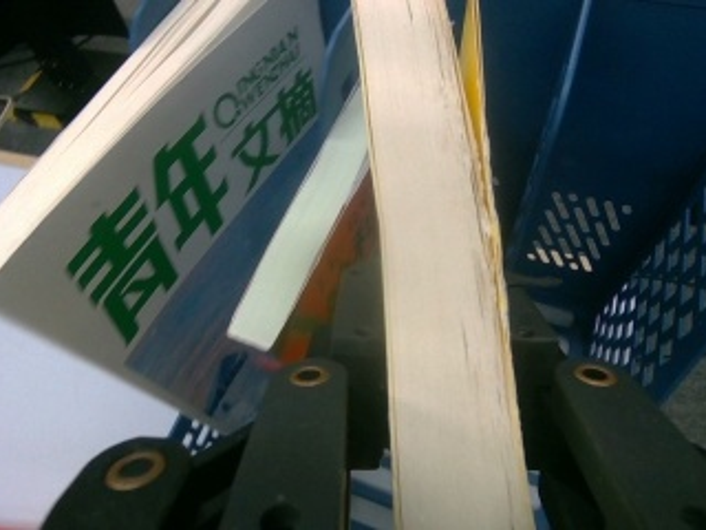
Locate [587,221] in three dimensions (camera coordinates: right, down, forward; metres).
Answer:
(0.154, -0.028, 0.305)

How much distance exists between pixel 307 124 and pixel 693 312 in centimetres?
20.9

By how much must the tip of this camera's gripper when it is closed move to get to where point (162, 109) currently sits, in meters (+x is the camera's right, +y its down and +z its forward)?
(-0.086, -0.065, 0.072)

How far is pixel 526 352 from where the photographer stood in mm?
76

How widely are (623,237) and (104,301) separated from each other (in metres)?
0.30

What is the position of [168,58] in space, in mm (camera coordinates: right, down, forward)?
(-72, -81, 190)

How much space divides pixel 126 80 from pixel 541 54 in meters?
0.18

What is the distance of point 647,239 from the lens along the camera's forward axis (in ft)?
0.95

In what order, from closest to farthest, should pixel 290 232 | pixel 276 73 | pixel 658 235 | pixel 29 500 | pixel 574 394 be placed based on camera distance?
pixel 574 394
pixel 290 232
pixel 276 73
pixel 658 235
pixel 29 500

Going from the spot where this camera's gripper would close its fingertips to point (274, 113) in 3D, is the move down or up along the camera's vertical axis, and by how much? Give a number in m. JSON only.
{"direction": "up", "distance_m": 0.082}

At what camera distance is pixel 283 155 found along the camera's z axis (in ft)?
0.85

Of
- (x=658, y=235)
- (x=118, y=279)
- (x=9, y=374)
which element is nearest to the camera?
(x=118, y=279)

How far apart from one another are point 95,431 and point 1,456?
0.246 feet

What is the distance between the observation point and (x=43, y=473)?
1.252 ft

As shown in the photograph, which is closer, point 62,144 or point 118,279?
point 62,144

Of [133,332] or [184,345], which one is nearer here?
[133,332]

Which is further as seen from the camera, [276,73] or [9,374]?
[9,374]

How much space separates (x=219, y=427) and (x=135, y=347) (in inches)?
4.37

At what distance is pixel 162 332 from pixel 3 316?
0.07m

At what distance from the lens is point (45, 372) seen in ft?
1.39

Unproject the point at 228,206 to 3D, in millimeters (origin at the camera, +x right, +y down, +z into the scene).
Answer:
(-60, -28, 235)

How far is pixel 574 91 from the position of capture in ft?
0.76

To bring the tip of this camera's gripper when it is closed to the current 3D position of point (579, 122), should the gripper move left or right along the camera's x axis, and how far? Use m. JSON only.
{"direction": "right", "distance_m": 0.104}

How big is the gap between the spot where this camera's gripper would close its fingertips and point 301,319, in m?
0.06

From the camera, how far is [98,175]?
0.17m

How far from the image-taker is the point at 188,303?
0.23m

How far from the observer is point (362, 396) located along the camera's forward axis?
3.08 inches
